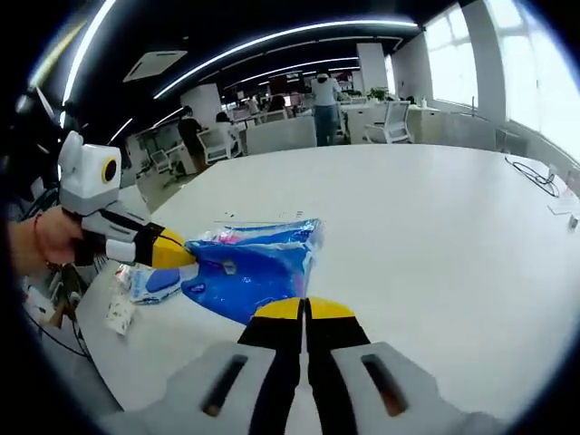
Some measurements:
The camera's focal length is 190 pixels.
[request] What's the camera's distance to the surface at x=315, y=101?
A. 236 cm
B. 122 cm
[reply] A
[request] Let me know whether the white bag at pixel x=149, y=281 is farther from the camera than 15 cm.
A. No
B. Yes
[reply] B
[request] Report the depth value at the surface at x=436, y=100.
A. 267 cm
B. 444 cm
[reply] A
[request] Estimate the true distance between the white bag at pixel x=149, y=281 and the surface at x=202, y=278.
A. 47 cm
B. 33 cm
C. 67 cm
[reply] B
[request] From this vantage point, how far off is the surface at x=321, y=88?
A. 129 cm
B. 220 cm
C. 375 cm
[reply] B
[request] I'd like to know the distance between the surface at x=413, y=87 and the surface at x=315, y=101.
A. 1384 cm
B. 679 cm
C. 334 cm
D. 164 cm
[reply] C
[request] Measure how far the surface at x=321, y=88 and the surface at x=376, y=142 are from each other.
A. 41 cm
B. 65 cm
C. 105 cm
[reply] C
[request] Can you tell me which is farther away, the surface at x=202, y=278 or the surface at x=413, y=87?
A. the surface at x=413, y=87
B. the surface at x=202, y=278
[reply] A
